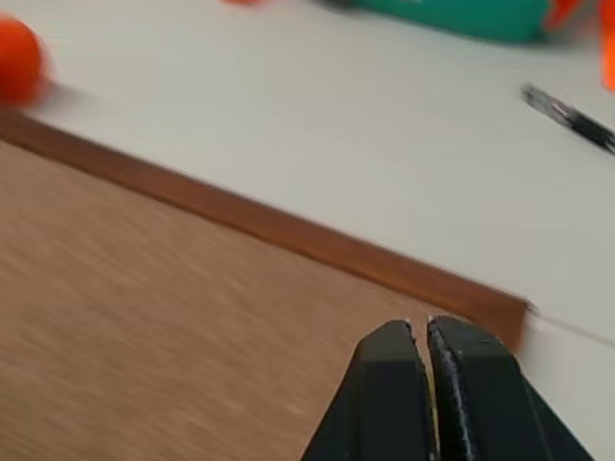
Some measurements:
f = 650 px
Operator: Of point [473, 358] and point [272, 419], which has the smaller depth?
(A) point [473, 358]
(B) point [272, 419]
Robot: A
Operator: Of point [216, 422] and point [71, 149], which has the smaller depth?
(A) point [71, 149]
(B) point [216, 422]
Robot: B
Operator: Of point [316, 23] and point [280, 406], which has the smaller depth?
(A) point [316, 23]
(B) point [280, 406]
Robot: B
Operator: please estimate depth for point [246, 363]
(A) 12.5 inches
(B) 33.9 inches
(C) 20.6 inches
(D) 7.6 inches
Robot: D
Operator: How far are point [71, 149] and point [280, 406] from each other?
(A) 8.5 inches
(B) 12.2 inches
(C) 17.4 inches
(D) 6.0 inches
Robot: D
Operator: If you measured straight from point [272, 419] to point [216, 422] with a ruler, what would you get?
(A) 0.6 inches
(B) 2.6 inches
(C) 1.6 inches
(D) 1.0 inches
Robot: A
